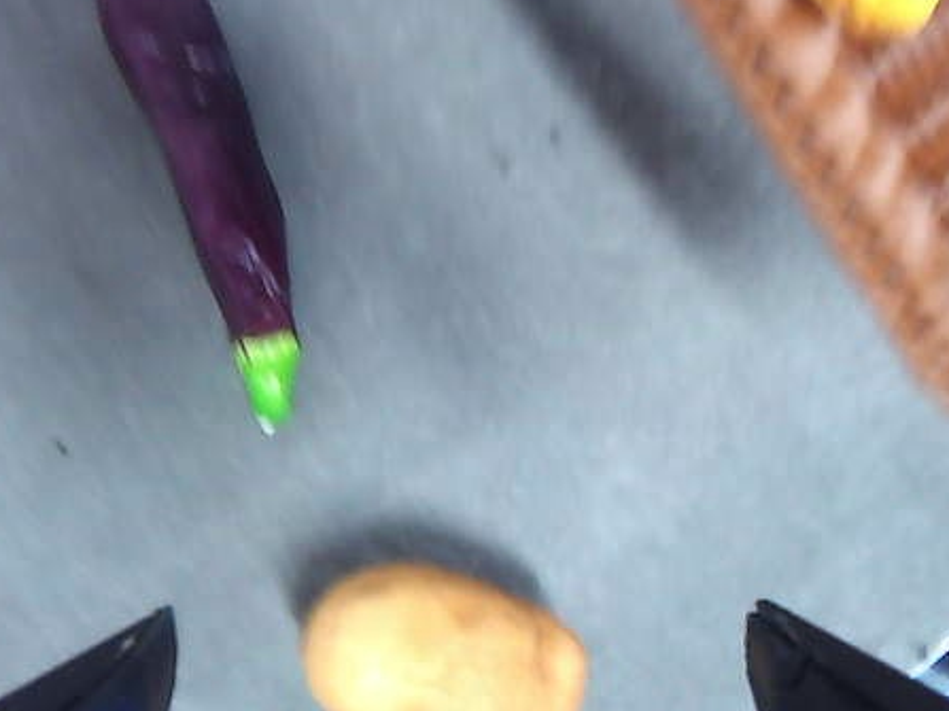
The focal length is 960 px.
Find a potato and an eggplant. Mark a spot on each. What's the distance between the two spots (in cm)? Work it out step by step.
Potato: at (421, 654), depth ≈ 29.0 cm
Eggplant: at (158, 18), depth ≈ 31.8 cm
Offset in the image plane ≈ 22.1 cm
Depth offset = 31.8 - 29.0 = 2.8 cm
Distance = √(offset in the image plane² + depth offset²) = √(22.1² + 2.8²) = 22.3 cm
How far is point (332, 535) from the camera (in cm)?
34.5
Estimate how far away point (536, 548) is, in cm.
35.6
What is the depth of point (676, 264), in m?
0.374
